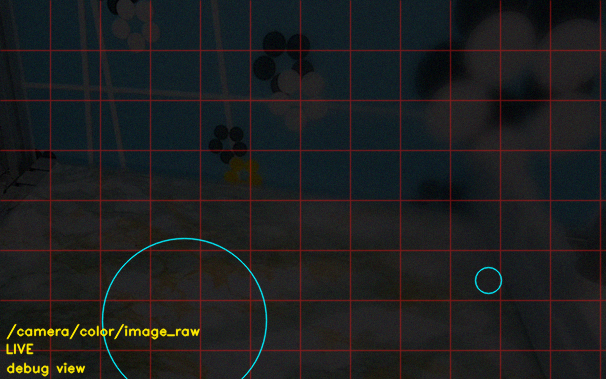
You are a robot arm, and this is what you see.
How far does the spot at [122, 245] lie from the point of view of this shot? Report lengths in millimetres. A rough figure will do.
361 millimeters.
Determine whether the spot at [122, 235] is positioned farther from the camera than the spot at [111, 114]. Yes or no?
No.
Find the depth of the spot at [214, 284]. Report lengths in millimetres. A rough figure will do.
342 millimeters.
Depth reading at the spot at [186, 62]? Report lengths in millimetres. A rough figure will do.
457 millimeters.
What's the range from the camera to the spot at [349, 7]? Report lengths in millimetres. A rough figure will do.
447 millimeters.
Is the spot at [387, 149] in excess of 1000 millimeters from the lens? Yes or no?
No.
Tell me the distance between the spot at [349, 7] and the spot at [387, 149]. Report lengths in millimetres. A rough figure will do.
130 millimeters.
